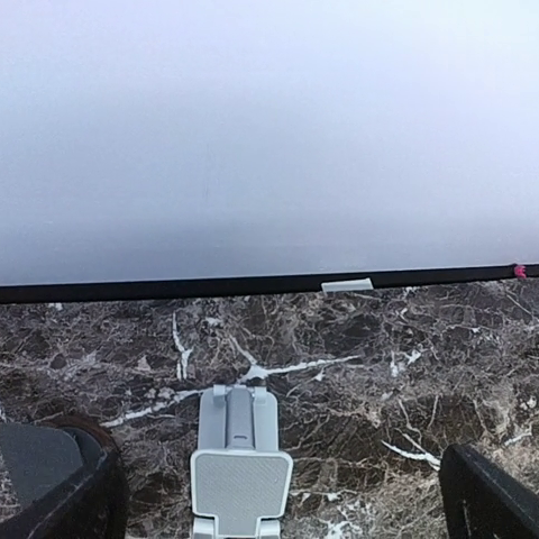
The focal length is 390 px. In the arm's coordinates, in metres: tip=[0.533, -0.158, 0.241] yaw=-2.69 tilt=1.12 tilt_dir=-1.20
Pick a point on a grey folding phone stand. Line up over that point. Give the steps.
Grey folding phone stand: at (239, 468)
Where the gripper would land: (246, 517)
Offset right in the picture ~ -0.008 m
Offset up in the picture ~ 0.029 m
Picture right, in the arm's axes = (cos(yaw), sin(yaw)) = (cos(-2.69), sin(-2.69)) = (-0.900, -0.436)
Picture up, in the arm's axes = (-sin(yaw), cos(yaw)) = (0.436, -0.900)
Move = offset right * picture right + offset up * picture up = -0.008 * (-0.900, -0.436) + 0.029 * (0.436, -0.900) = (0.020, -0.023) m
Goal = tip + move = (0.533, -0.158) + (0.020, -0.023) = (0.553, -0.181) m
Length of the move = sqrt(0.020**2 + (-0.023)**2) = 0.030 m
Lined up already (within 0.02 m)? 0.030 >= 0.02, so no
